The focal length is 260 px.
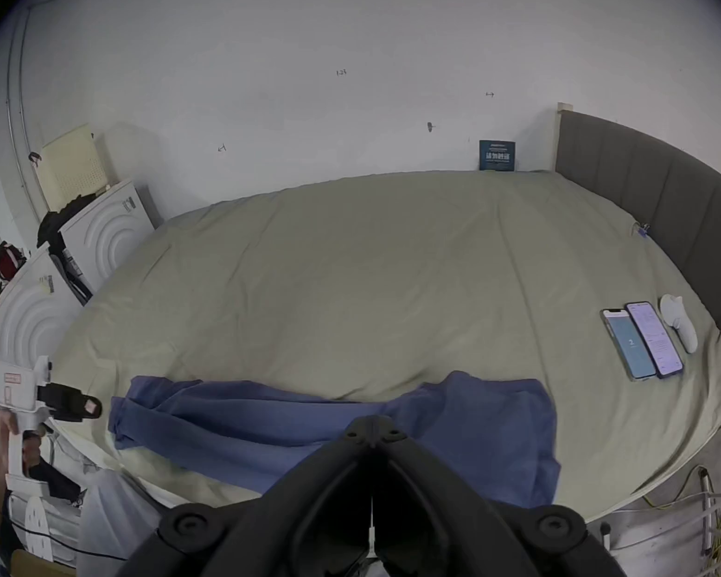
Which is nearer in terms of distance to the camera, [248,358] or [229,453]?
[229,453]

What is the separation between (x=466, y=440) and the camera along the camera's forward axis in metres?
0.217

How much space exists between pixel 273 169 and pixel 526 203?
3.528 ft

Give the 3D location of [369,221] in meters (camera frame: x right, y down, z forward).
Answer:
(0.022, -0.175, 0.670)

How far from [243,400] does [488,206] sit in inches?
28.06

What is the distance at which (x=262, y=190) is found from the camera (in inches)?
48.06

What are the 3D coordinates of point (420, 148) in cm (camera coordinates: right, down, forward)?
(25.5, -62.1, 104.0)

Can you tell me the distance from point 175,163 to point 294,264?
1219 mm

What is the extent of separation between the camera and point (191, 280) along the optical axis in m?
0.605

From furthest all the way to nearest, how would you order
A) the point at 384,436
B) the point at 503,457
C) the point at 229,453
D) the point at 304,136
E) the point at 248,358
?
the point at 304,136 > the point at 248,358 > the point at 229,453 > the point at 503,457 > the point at 384,436

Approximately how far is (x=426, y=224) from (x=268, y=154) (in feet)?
2.971

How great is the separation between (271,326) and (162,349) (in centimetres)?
25.6

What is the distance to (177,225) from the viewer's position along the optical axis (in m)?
1.037

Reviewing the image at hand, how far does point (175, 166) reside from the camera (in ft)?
3.712

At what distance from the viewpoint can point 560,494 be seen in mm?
167

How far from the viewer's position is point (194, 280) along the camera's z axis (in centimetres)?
60.2

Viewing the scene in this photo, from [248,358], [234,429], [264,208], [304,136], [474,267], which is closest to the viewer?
[234,429]

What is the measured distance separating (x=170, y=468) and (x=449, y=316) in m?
0.474

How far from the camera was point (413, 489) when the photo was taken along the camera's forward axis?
5.6 centimetres

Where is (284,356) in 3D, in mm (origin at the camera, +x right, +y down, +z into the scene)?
(-116, 101, 380)

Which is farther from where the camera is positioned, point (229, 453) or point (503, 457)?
point (229, 453)

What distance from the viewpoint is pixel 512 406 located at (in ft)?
0.772

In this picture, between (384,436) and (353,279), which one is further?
(353,279)
